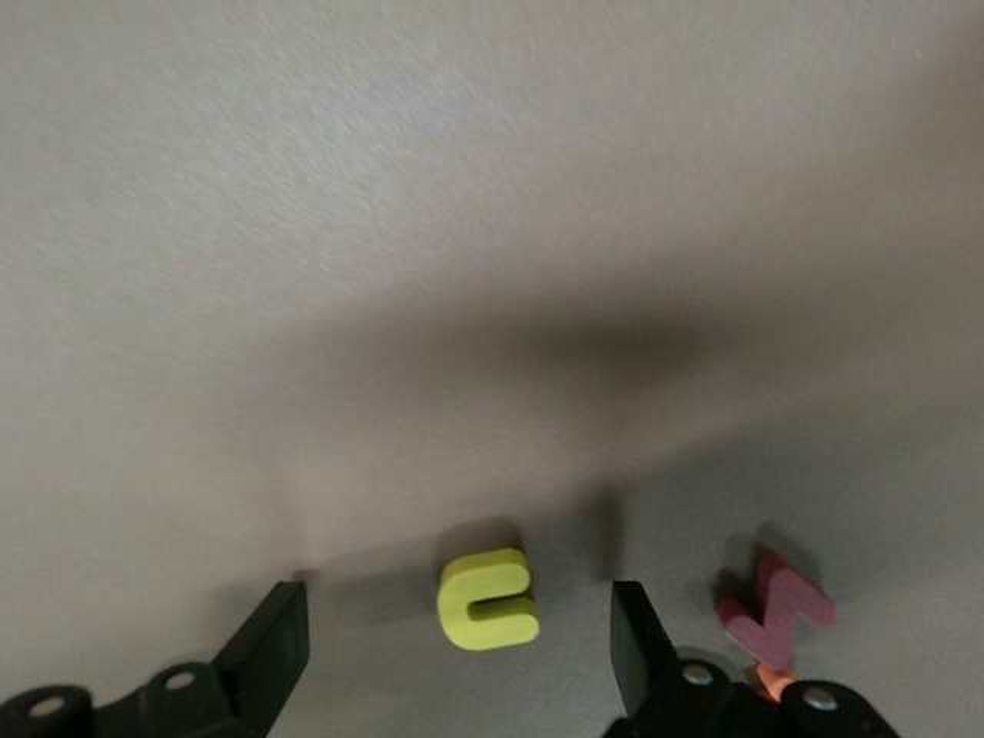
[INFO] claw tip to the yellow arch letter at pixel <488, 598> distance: 0.5 inches
